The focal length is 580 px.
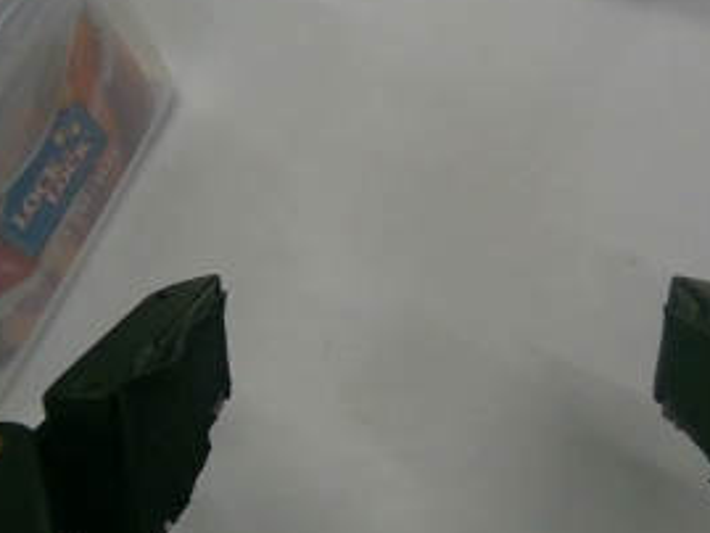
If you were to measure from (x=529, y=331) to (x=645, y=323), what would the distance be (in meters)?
0.028

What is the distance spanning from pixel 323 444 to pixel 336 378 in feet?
0.051

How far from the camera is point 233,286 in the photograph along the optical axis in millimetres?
153

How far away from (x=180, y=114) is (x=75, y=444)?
0.135m

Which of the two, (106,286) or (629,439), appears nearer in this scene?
(629,439)

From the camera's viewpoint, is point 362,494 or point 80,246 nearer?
point 362,494

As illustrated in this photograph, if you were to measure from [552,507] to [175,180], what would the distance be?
13.1 cm

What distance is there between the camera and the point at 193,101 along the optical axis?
0.595 feet

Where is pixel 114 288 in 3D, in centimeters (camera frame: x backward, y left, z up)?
(-15.7, 6.4, -0.6)

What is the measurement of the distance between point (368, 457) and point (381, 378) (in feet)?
0.061

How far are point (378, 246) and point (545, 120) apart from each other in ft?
0.199

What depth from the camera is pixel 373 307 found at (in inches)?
5.69

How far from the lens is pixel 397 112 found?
0.168 meters

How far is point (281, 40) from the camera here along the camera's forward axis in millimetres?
187

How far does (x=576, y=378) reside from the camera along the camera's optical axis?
13.0 cm

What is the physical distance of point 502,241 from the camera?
0.147 meters

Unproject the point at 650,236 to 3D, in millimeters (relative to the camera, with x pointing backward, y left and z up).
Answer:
(-142, -76, 8)

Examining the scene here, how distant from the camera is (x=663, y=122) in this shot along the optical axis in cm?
15.4

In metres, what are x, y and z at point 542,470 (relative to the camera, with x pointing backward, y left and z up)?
(-0.123, -0.041, -0.045)

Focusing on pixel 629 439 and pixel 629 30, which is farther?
pixel 629 30

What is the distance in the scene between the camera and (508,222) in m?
0.149
